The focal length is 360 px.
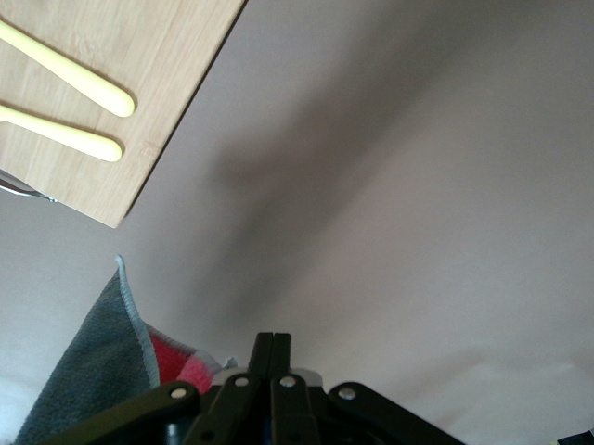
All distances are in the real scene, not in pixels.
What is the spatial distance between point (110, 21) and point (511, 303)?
0.517 m

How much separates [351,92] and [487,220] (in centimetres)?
20.4

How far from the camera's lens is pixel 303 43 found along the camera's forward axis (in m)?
0.281

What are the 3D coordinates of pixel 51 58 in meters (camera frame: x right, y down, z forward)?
(-0.191, -0.128, 0.275)

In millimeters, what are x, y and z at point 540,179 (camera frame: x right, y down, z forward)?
(238, -44, 351)

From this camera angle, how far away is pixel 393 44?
281mm

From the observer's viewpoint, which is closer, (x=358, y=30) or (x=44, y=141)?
(x=358, y=30)

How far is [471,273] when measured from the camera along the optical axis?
42.3 centimetres

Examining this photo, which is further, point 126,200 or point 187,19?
point 126,200

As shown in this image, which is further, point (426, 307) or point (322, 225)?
point (426, 307)

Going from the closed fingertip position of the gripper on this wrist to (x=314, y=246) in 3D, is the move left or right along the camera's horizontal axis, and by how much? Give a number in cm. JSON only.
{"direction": "right", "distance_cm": 2.7}

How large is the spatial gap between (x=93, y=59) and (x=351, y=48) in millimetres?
202

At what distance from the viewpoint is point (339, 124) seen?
1.044 ft

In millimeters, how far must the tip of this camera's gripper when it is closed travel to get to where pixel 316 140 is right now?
214

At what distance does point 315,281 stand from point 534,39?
309 millimetres

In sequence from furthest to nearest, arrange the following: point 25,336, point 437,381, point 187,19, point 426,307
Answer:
point 437,381
point 25,336
point 426,307
point 187,19

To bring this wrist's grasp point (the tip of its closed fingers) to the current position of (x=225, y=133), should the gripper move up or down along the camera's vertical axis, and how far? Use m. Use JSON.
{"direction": "up", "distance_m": 0.141}

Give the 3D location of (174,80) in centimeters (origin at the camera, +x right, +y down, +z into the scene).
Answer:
(-10.1, -11.6, 28.8)

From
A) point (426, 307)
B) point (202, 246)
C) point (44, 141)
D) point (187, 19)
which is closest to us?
point (187, 19)

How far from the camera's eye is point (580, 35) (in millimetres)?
278

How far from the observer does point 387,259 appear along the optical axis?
0.409 metres

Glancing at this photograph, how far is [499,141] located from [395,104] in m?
0.107

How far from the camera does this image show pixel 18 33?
266mm

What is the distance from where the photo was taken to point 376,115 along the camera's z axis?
0.313 m

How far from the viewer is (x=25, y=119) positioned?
30.1cm

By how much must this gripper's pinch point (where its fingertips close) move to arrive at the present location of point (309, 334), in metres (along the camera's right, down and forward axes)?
(0.025, 0.090, 0.323)

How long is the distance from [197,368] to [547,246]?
40.0cm
